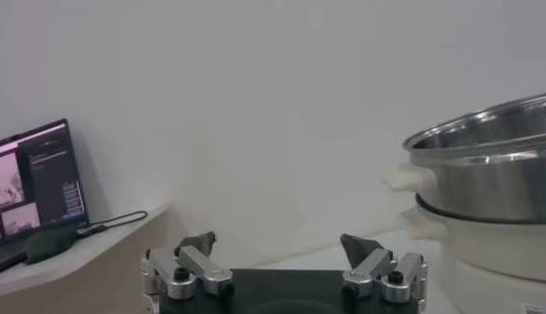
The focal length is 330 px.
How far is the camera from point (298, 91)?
719 mm

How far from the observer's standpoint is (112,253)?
31.01 inches

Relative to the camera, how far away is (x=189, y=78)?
74.8 cm

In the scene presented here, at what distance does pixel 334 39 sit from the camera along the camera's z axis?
703 millimetres

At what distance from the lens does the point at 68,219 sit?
75.8 cm

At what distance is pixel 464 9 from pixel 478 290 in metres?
0.565

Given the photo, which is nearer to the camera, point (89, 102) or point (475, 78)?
point (475, 78)

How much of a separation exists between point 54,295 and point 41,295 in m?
0.038

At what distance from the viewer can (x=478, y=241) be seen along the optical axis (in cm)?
32.6

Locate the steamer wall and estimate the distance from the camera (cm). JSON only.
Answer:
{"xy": [503, 175], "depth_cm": 28.7}

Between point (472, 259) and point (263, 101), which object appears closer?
point (472, 259)

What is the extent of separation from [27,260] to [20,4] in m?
0.655

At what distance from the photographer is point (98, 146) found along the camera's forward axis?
2.580ft

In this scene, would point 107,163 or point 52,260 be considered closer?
point 52,260

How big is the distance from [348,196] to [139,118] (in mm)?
518

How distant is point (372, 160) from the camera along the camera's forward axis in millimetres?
710

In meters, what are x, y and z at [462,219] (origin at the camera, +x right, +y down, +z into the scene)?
(0.191, 0.063, 0.328)

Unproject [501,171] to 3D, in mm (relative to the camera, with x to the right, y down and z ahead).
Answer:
(201, 13, 287)
